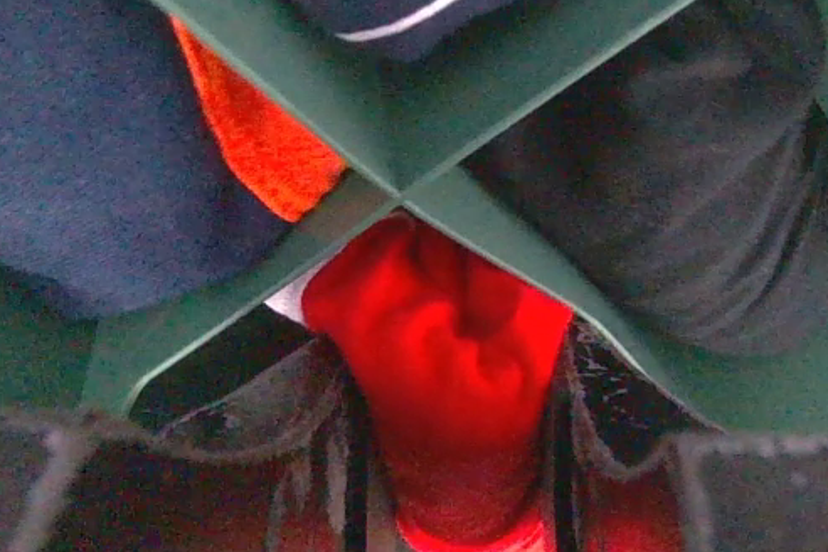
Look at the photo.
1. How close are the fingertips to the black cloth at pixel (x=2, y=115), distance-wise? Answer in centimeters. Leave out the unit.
9.3
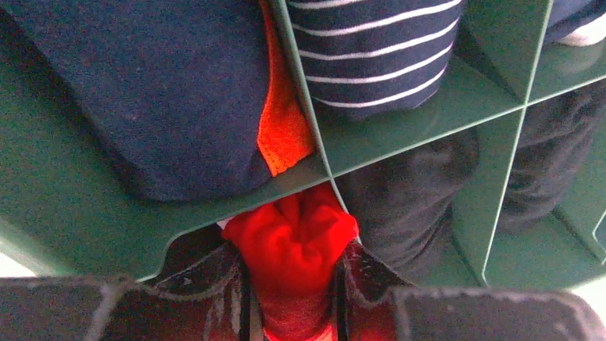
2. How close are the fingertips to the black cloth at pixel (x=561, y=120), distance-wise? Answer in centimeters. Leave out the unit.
10.7
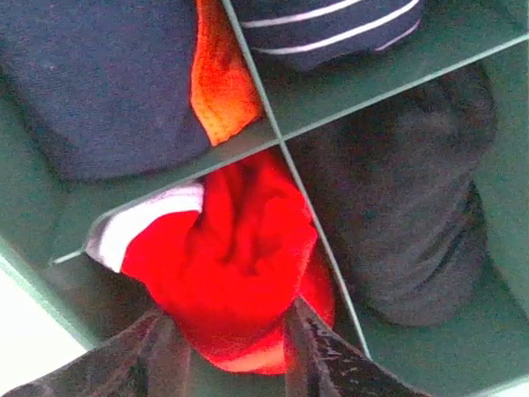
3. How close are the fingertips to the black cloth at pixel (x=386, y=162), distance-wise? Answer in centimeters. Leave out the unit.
5.8
